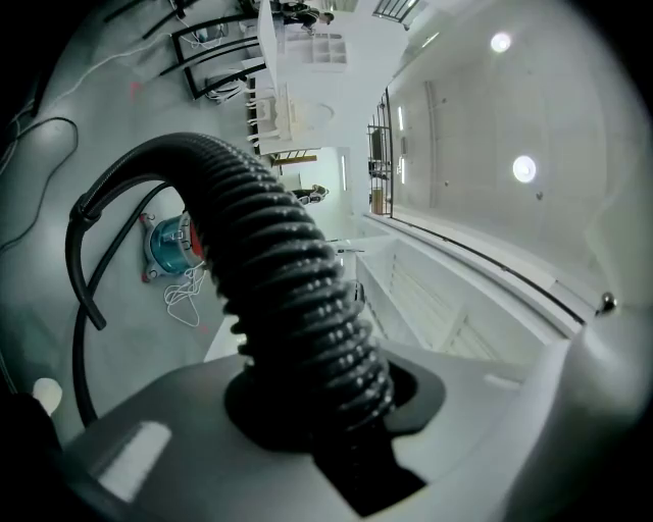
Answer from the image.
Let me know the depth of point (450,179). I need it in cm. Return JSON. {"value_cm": 434.4}
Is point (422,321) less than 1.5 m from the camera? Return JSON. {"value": false}
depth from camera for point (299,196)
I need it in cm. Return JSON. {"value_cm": 452.1}
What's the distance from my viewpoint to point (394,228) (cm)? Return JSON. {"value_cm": 315.2}
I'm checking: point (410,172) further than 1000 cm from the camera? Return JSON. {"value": false}
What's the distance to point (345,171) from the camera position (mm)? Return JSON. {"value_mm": 5196}
